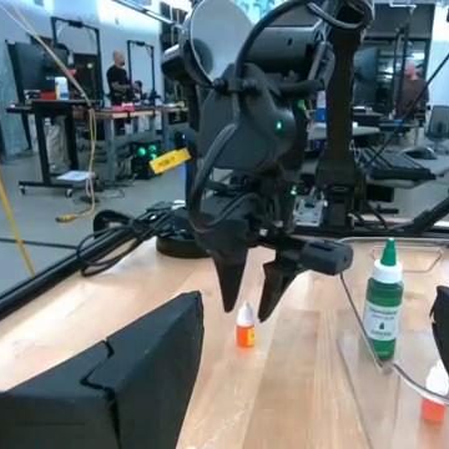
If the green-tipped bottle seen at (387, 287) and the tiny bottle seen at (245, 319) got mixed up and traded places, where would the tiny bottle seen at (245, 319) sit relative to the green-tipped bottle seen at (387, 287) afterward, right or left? Right
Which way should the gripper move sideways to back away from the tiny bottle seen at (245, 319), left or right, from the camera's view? Right
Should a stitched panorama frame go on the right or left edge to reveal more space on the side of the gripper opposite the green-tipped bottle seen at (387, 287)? Left
